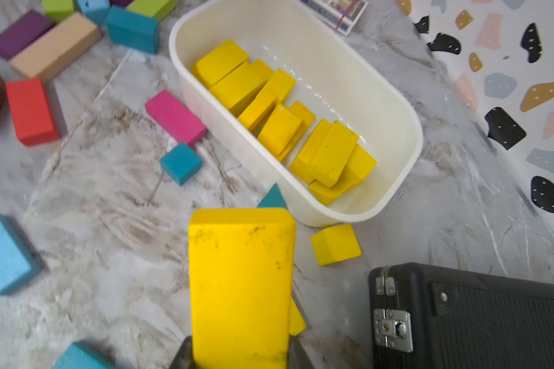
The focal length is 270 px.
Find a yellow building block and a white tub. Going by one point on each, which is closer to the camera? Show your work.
Yellow building block: pixel (240, 241), depth ≈ 7.4 cm
White tub: pixel (256, 15), depth ≈ 30.2 cm
Depths: 7.4 < 30.2
Answer: yellow building block
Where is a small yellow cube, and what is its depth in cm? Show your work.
Pixel: (282, 123)
Edge pixels: (266, 122), (290, 138)
Apparent size = √((290 - 266)² + (138 - 122)²) = 29 px
True size ≈ 2.8 cm
Depth = focal length × true size / apparent size = 270 × 2.8 / 29 = 26.1 cm
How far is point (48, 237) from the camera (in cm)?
22.6
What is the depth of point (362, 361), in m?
0.243
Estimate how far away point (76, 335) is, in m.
0.208
